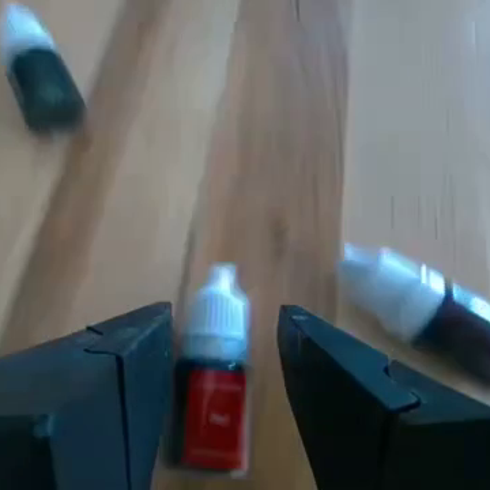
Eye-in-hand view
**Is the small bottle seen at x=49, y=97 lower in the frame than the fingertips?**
no

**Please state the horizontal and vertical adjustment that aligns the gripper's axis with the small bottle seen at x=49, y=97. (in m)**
left: 0.052; up: 0.051

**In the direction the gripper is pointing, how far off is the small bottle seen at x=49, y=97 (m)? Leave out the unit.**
0.043

